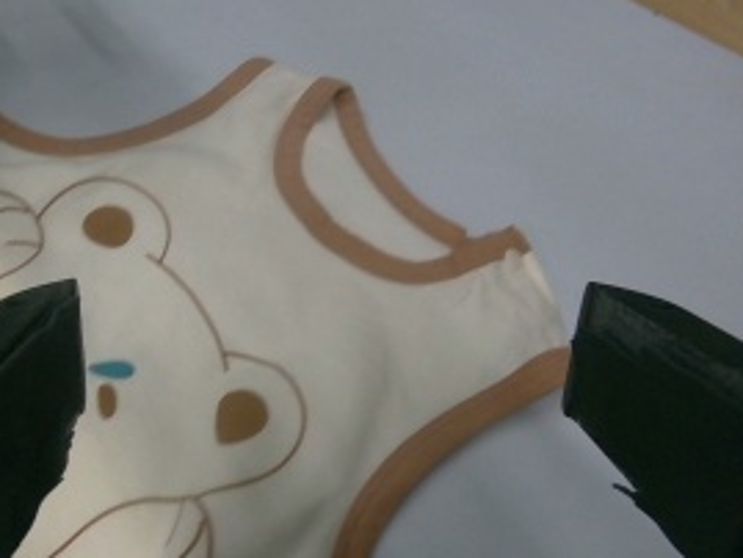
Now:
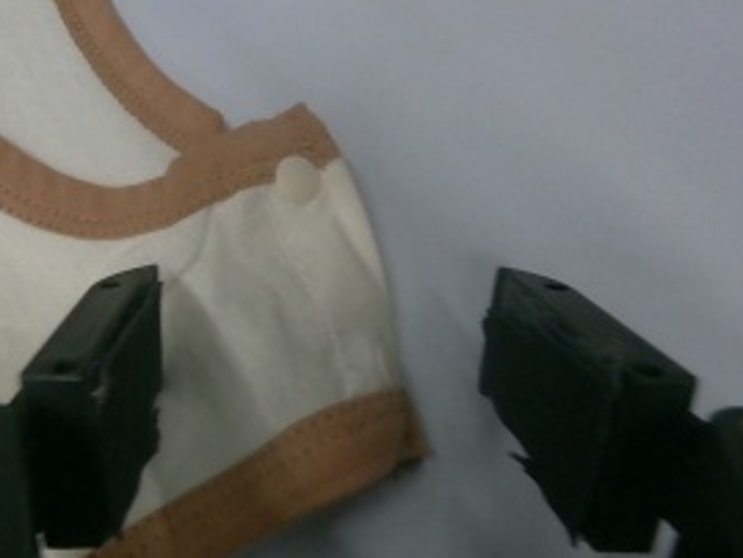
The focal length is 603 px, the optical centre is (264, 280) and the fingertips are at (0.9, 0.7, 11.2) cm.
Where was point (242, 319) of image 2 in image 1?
[498, 319]
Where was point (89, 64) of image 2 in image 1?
[389, 203]
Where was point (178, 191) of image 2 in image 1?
[454, 263]
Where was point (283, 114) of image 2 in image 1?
[504, 229]
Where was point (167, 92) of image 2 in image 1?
[434, 219]
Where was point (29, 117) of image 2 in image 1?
[366, 227]
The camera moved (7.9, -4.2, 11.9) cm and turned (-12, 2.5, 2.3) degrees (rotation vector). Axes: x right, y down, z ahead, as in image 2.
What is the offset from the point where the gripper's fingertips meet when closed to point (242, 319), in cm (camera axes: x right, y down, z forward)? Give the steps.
Same point in image 1: (498, 319)
Lens distortion: small
Without the rotation = (498, 319) rotated by (12, -2.5, -2.3) degrees = (469, 184)
Parallax in x = 469 − 242 = 227 px
Pixels from centre = 469 − 264 = 205 px
Depth = (focal length × move right − pixels from centre × move ahead) / parallax = (603 × 7.9 − 205 × 11.9) / 227 = (4763.7 − 2439.5) / 227 = 2324.2 / 227 = 10.2 cm
Right of the camera = (x − centre x) × depth / focal length = (242 − 264) × 10.2 / 603 = -0.4 cm
Down from the camera = (y − centre y) × depth / focal length = (319 − 280) × 10.2 / 603 = 0.7 cm
Offset = (right, down, depth) − fingertips = (-0.4, 0.7, 10.2) − (0.9, 0.7, 11.2) = (-1.3, 0.0, -1.0) cm
Between the fingers? yes
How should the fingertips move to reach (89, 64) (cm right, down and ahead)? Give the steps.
Same point in image 1: (389, 203)
Lens distortion: small
Without the rotation = (389, 203) rotated by (12, -2.5, -2.3) degrees = (361, 66)
Parallax in x = 361 − 89 = 272 px
Pixels from centre = 361 − 264 = 97 px
Depth = (focal length × move right − pixels from centre × move ahead) / parallax = (603 × 7.9 − 97 × 11.9) / 272 = (4763.7 − 1154.3) / 272 = 3609.4 / 272 = 13.3 cm
Right of the camera = (x − centre x) × depth / focal length = (89 − 264) × 13.3 / 603 = -3.9 cm
Down from the camera = (y − centre y) × depth / focal length = (64 − 280) × 13.3 / 603 = -4.8 cm
Offset = (right, down, depth) − fingertips = (-3.9, -4.8, 13.3) − (0.9, 0.7, 11.2) = (-4.8, -5.5, 2.1) cm
Between the fingers? no
